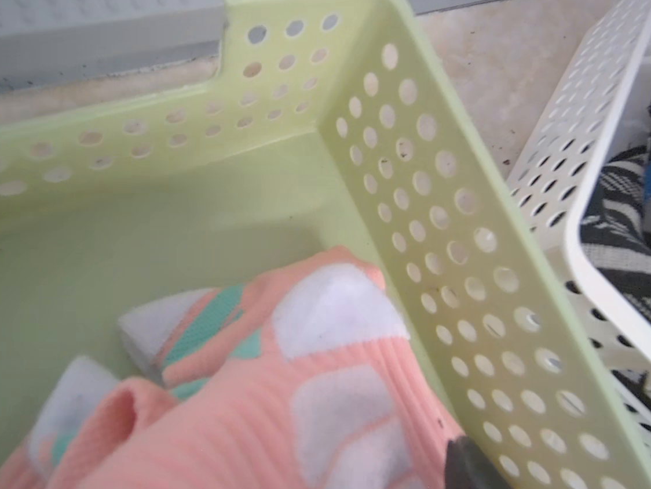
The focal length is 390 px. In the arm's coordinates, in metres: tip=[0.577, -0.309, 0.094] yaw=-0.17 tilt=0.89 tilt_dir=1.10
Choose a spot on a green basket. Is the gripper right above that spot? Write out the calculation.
Green basket: at (422, 161)
Spot straight below the gripper: (331, 448)
Gap right in the picture ≈ 0.043 m
Gap up in the picture ≈ 0.090 m
Picture right, in the arm's axes = (cos(yaw), sin(yaw)) = (cos(-0.17), sin(-0.17)) = (0.986, -0.169)
Picture up, in the arm's axes = (-sin(yaw), cos(yaw)) = (0.169, 0.986)
Move = gap right × picture right + gap up × picture up = 0.043 × (0.986, -0.169) + 0.090 × (0.169, 0.986) = (0.058, 0.081) m
New position = tip + move = (0.577, -0.309) + (0.058, 0.081) = (0.635, -0.228) m
Distance to move = √(0.058² + 0.081²) = 0.100 m
Lined up (within 0.02 m)? 0.100 ≥ 0.02, so no
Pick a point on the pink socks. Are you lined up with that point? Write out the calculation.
Pink socks: at (241, 431)
Spot straight below the gripper: (331, 448)
Gap right in the picture ≈ -0.021 m
Gap up in the picture ≈ 0.005 m
Picture right, in the arm's axes = (cos(yaw), sin(yaw)) = (cos(-0.17), sin(-0.17)) = (0.986, -0.169)
Picture up, in the arm's axes = (-sin(yaw), cos(yaw)) = (0.169, 0.986)
Move = gap right × picture right + gap up × picture up = -0.021 × (0.986, -0.169) + 0.005 × (0.169, 0.986) = (-0.020, 0.008) m
New position = tip + move = (0.577, -0.309) + (-0.020, 0.008) = (0.557, -0.301) m
Distance to move = √((-0.020)² + 0.008²) = 0.022 m
Lined up (within 0.02 m)? 0.022 ≥ 0.02, so no
